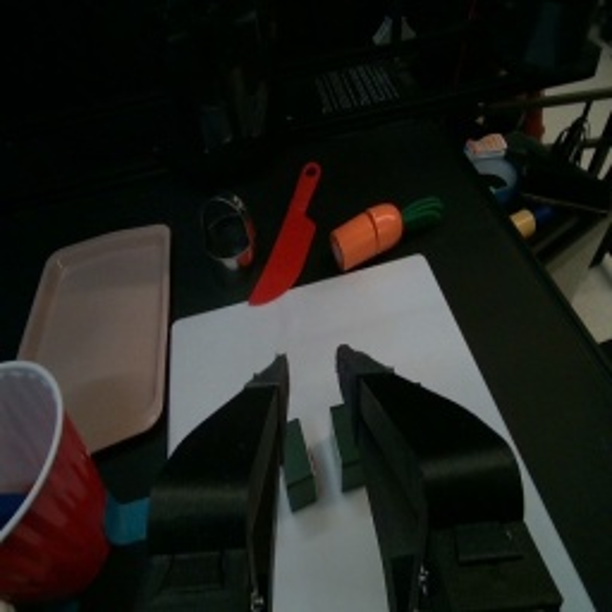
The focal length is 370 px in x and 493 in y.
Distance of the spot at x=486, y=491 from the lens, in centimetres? Estimated at 7.1 cm.
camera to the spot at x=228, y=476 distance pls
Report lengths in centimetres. Roughly 7.3 cm from the viewpoint.
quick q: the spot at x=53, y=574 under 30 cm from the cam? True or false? True.
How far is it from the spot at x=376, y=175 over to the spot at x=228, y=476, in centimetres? I'd say 40.8 cm.
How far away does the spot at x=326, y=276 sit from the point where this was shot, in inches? Estimated at 14.5 in.
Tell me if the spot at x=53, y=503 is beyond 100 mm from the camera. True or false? True.
